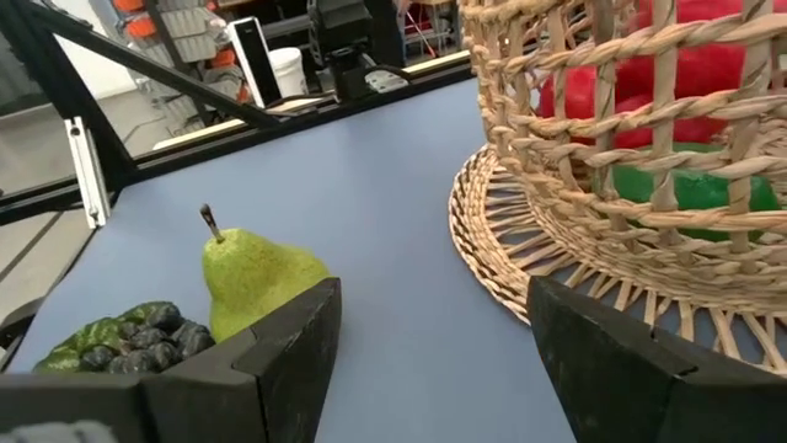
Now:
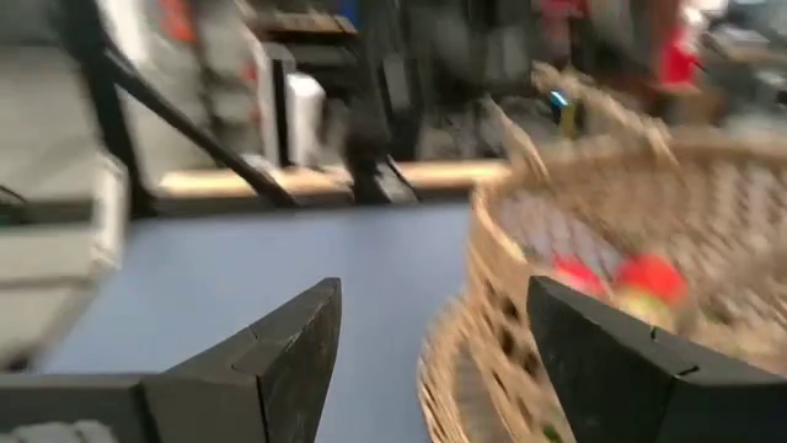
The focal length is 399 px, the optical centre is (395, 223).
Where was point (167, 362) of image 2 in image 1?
[170, 288]
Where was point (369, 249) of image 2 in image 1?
[372, 143]
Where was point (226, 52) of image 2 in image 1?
[199, 41]
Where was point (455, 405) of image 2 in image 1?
[501, 246]
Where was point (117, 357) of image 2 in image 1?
[117, 297]
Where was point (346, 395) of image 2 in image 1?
[371, 269]
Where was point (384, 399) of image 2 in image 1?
[416, 262]
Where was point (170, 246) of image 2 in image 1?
[162, 196]
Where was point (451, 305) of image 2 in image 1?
[475, 162]
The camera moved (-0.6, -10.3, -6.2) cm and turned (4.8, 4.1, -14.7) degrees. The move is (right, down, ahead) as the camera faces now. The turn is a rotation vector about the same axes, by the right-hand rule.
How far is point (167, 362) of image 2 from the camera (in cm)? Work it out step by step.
Same point in image 1: (170, 288)
Lens distortion: small
With the camera's turn undone = (170, 288) rotated by (-4.8, -4.1, 14.7) degrees = (114, 259)
Disparity in y = 259 - 362 = -103 px
Pixels from centre = 259 - 223 = 36 px
Depth = (focal length * move down - pixels from centre * move ahead) / disparity = (399 * (-10.3) - 36 * (-6.2)) / (-103) = (-4109.7 - (-223.2)) / (-103) = -3886.5 / (-103) = 37.7 cm
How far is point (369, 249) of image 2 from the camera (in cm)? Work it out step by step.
Same point in image 1: (372, 143)
Lens distortion: small
With the camera's turn undone = (372, 143) rotated by (-4.8, -4.1, 14.7) degrees = (361, 170)
Disparity in y = 170 - 249 = -79 px
Pixels from centre = 170 - 223 = -53 px
Depth = (focal length * move down - pixels from centre * move ahead) / disparity = (399 * (-10.3) - (-53) * (-6.2)) / (-79) = (-4109.7 - 328.6) / (-79) = -4438.3 / (-79) = 56.2 cm
